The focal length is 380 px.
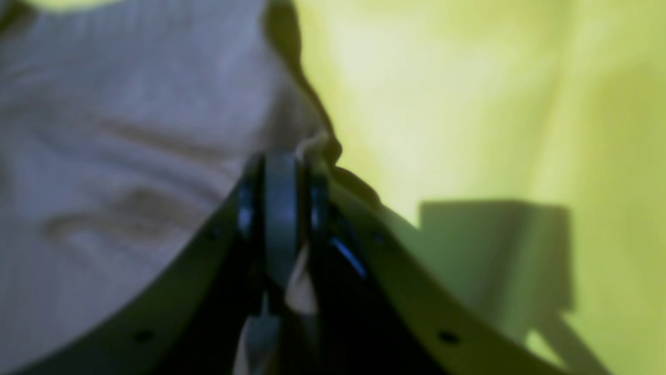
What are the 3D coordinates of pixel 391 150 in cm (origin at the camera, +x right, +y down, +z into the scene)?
(2.1, -1.3, 14.4)

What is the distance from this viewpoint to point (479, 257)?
14.0cm

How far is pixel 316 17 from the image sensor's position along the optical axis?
15.0cm

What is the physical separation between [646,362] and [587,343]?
1.9 cm

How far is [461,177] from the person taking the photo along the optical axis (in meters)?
0.142

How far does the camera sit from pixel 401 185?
0.143m

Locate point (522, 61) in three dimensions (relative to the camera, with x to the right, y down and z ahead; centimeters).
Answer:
(6.7, -4.5, 14.6)

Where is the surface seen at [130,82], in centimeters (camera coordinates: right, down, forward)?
(-7.5, -3.9, 13.5)

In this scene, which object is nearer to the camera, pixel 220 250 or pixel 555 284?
pixel 220 250

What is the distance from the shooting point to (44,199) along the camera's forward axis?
0.428ft

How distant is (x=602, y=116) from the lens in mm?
143

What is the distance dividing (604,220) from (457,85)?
67mm

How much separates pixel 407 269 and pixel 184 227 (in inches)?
3.47

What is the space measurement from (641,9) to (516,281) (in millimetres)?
105

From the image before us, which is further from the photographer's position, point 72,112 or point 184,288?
point 72,112

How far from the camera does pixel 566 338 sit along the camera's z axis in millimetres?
136

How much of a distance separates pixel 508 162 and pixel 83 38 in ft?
0.540

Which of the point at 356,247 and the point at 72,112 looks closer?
the point at 356,247

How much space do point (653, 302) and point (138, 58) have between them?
19.8 cm

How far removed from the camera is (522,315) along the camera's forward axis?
13.7cm

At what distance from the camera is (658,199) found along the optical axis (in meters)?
0.139
